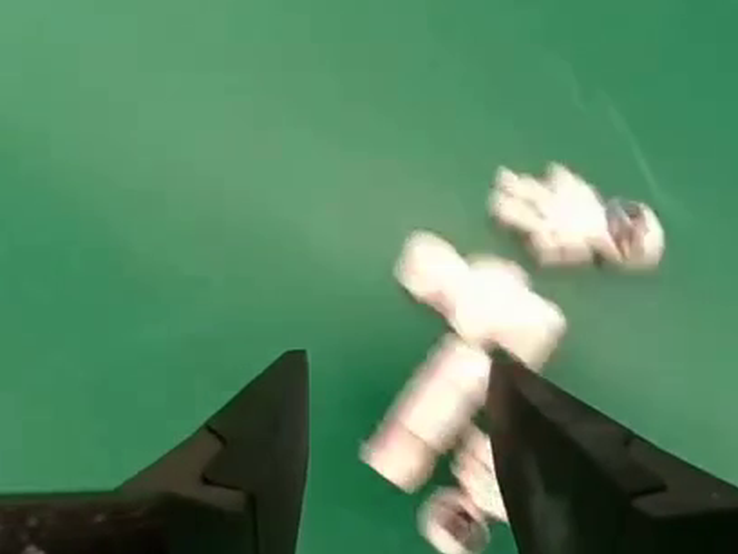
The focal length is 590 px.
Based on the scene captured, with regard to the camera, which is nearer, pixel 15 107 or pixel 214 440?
pixel 214 440

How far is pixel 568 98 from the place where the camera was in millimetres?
191

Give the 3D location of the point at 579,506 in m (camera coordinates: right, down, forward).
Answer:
(0.025, 0.027, 0.070)

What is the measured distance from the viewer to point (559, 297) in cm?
18.1

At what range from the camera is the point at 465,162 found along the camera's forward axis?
7.63 inches

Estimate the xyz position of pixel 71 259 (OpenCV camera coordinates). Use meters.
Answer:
(-0.112, -0.006, 0.214)

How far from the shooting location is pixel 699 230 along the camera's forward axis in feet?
0.581

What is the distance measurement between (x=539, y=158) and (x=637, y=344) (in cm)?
6.5

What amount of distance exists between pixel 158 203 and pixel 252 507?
0.552ft

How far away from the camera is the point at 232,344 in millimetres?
197

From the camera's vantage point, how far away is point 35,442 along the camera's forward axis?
203 millimetres

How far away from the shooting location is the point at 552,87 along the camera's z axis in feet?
0.633

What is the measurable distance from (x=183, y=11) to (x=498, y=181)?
13.9 cm

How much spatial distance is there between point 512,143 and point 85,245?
0.157 m

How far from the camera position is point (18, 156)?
22.8cm

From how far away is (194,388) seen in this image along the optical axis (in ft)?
0.644

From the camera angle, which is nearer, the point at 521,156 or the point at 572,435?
the point at 572,435

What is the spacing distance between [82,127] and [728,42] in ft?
0.748

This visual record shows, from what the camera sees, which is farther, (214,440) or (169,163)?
(169,163)

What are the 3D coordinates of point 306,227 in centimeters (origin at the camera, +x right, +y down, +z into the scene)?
(-2.2, -1.7, 20.0)

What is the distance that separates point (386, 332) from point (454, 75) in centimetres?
9.0
